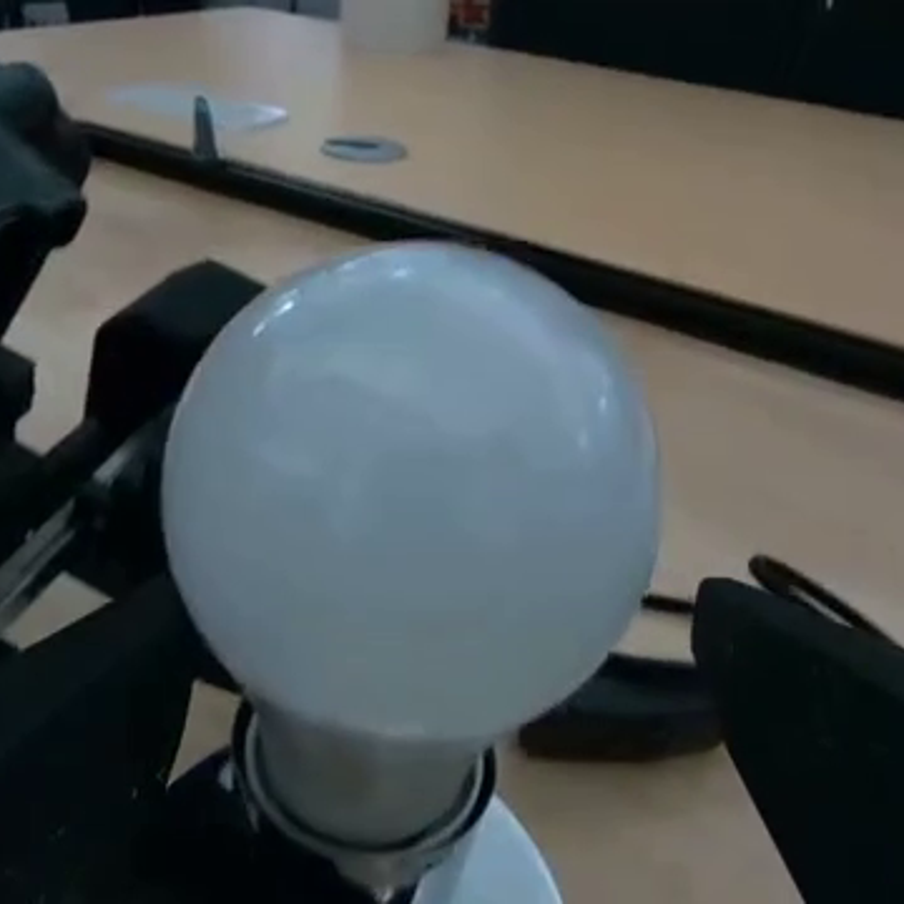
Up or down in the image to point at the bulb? Up
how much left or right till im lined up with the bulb Left by 0.7 centimeters
